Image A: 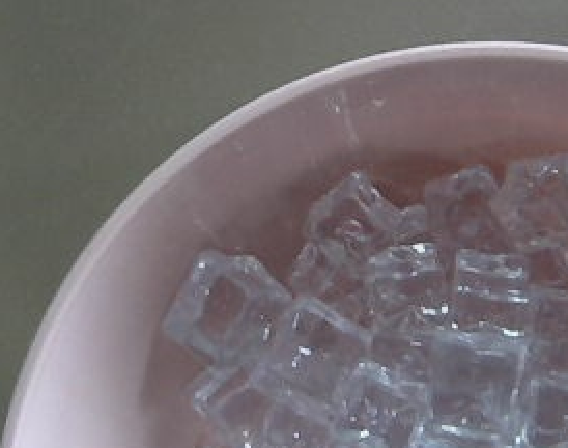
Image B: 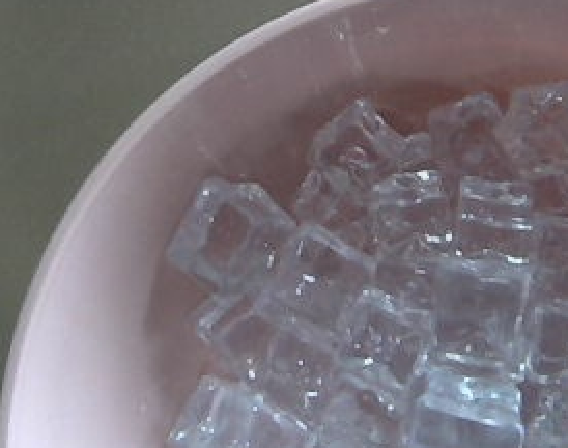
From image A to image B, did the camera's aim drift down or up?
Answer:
down
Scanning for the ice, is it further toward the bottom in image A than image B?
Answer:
yes
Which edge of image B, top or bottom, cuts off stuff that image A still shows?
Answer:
top
